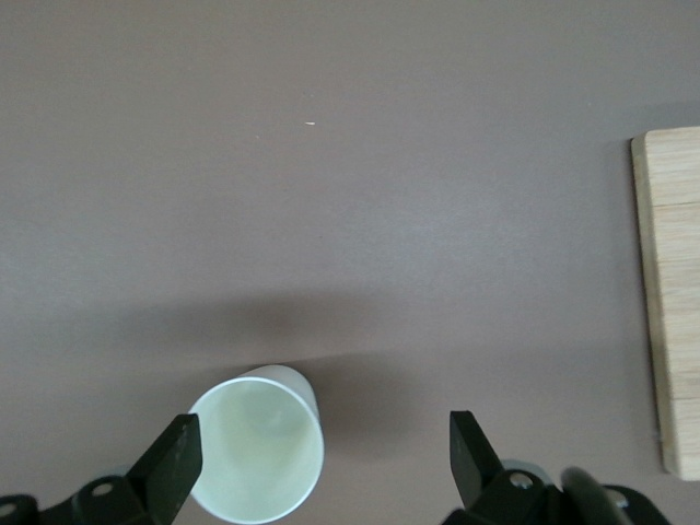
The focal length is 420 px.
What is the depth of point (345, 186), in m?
0.30
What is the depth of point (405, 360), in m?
0.30
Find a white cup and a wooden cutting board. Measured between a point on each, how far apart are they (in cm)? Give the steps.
White cup: pixel (258, 418), depth ≈ 29.8 cm
Wooden cutting board: pixel (664, 153), depth ≈ 28.6 cm
Offset across the image ≈ 33.5 cm
Depth offset = 29.8 - 28.6 = 1.2 cm
Total distance = sqrt(offset across the image^2 + depth offset^2) = sqrt(33.5^2 + 1.2^2) = 33.5 cm
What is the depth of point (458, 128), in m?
0.30
